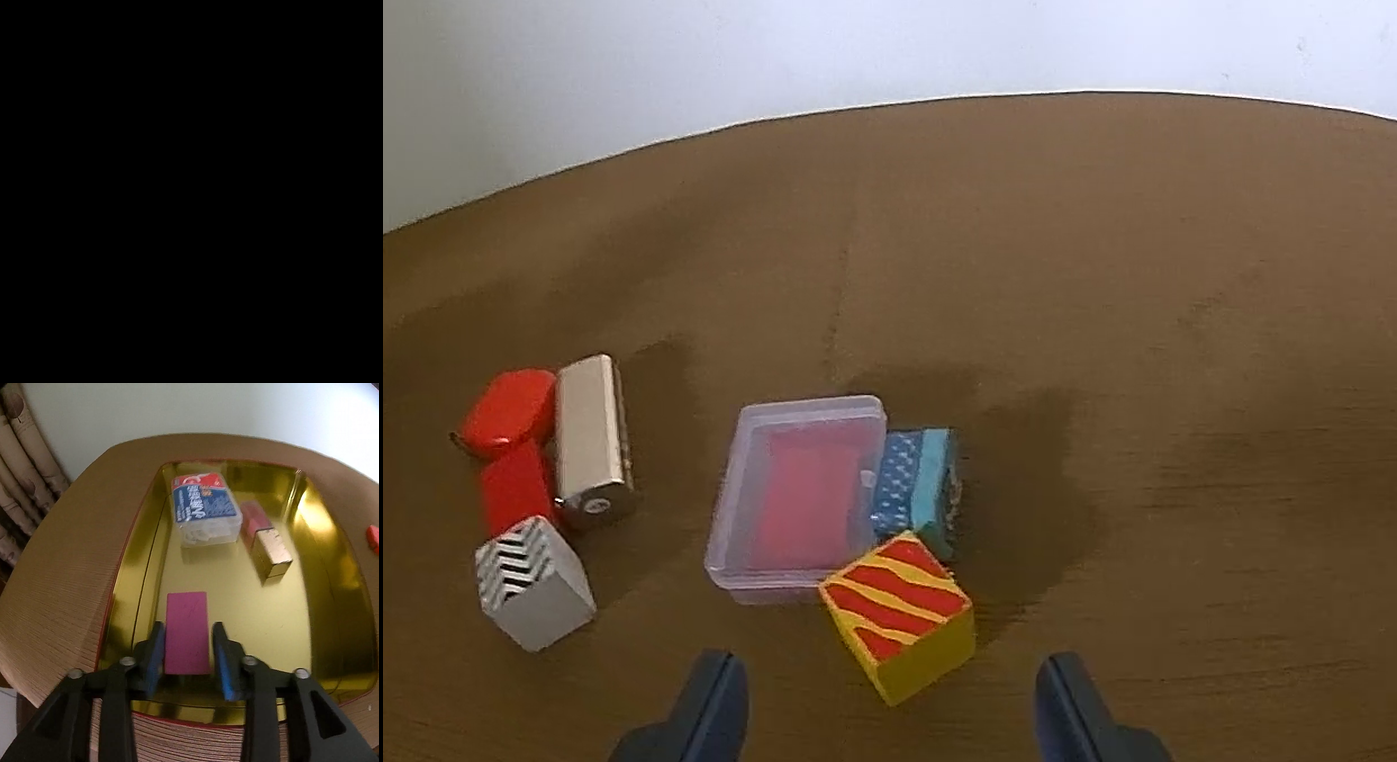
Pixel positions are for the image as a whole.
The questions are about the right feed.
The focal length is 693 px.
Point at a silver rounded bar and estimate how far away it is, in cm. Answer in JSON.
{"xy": [592, 444], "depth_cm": 25.0}
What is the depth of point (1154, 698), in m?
0.177
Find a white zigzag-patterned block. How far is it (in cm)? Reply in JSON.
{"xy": [528, 591], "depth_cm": 19.9}
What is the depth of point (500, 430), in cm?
27.1
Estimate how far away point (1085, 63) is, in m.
0.427
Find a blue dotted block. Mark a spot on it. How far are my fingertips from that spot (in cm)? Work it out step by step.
Where the fingertips would meet: at (897, 672), depth ≈ 12.9 cm
Blue dotted block: at (923, 477), depth ≈ 20.6 cm
Forward = object depth - fingertip depth = 20.6 - 12.9 = 7.7 cm
Right of the fingertips ≈ 0.9 cm
Down from the fingertips ≈ -3.8 cm
Distance = sqrt(forward^2 + right^2 + down^2) = sqrt(7.7^2 + 0.9^2 + (-3.8)^2) = 8.6 cm
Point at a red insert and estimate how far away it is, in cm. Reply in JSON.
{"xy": [798, 502], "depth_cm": 22.2}
